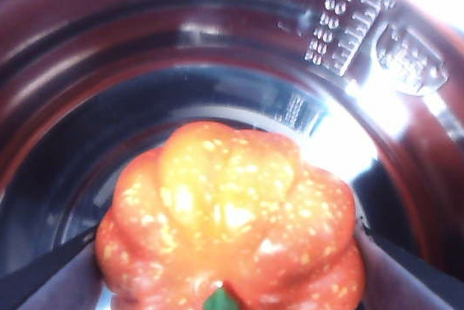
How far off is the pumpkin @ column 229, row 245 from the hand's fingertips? 3.7 centimeters
